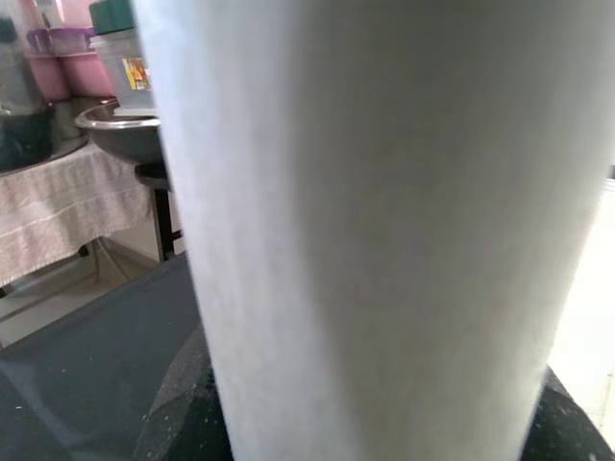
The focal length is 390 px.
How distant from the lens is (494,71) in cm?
4.3

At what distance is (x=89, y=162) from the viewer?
2.672 ft

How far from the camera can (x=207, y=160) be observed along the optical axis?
0.051 meters

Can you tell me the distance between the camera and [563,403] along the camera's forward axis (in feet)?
0.215

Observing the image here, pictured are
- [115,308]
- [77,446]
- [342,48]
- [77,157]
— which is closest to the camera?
[342,48]

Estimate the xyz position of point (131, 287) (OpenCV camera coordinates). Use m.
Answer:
(-0.185, 0.064, 0.400)

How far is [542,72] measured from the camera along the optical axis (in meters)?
0.043

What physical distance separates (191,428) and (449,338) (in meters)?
0.045

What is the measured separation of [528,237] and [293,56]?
3.7 cm

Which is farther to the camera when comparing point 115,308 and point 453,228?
point 115,308

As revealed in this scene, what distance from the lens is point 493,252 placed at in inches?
1.96

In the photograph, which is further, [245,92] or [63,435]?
[63,435]

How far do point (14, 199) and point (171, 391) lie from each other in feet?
2.772

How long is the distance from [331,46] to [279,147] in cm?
1.3

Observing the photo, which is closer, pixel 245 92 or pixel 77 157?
pixel 245 92

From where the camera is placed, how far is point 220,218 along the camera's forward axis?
0.173 ft

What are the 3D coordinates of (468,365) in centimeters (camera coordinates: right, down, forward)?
(2.3, 2.0, 5.5)

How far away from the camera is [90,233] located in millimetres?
844

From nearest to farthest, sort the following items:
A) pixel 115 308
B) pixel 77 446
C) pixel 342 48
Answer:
pixel 342 48 → pixel 77 446 → pixel 115 308

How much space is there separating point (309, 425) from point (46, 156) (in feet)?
2.969

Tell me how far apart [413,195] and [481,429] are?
4.1 centimetres

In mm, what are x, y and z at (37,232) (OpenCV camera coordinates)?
(-540, 14, 760)

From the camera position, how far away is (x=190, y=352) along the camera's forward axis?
7.4 centimetres
